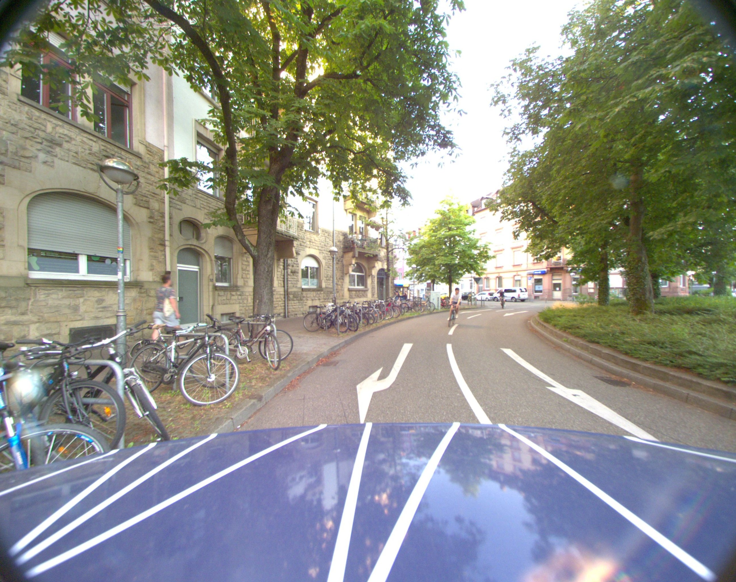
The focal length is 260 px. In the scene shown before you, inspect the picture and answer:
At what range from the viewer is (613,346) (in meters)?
5.89

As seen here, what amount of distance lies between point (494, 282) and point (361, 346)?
138ft

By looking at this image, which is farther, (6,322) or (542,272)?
(542,272)

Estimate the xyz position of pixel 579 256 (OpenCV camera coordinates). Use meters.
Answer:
(13.24, -2.34, 16.30)

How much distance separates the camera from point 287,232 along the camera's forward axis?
13.1 metres

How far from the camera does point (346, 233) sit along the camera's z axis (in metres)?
18.8

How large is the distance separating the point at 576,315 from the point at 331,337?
9483 millimetres

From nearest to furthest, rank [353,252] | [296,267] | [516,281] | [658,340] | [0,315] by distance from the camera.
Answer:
[0,315], [658,340], [296,267], [353,252], [516,281]

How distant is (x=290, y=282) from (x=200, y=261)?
504cm

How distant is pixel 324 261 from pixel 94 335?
458 inches

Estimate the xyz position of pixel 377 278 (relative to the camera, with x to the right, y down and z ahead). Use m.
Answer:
(0.83, -1.57, 25.83)

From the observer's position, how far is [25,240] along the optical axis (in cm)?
533

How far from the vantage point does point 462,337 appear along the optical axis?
9.34 metres

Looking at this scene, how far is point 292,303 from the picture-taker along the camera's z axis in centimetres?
1425

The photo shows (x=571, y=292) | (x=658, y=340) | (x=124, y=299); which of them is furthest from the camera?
(x=571, y=292)

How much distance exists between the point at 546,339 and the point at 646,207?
6.49m

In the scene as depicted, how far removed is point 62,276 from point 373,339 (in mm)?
8234

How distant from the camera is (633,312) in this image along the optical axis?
8995mm

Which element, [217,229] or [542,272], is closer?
[217,229]

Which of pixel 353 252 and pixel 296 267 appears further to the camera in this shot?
pixel 353 252

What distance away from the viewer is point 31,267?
5455 mm

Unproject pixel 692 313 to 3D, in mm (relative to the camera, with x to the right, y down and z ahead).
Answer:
(10992, 664, 8780)

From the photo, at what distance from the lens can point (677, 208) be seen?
18.3ft
